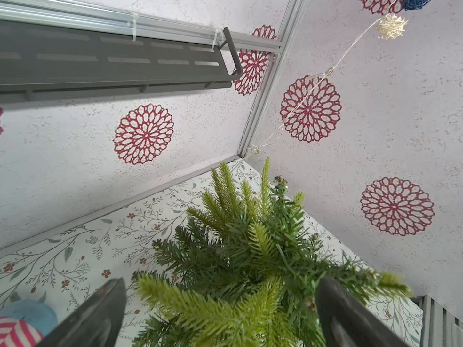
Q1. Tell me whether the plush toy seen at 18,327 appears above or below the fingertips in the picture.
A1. Below

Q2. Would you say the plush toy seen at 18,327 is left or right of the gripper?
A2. Left

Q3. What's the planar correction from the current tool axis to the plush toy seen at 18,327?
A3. 11.4 inches left, 9.2 inches down

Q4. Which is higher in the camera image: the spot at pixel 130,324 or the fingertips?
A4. The fingertips

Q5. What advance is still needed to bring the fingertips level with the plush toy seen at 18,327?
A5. 4.3 inches

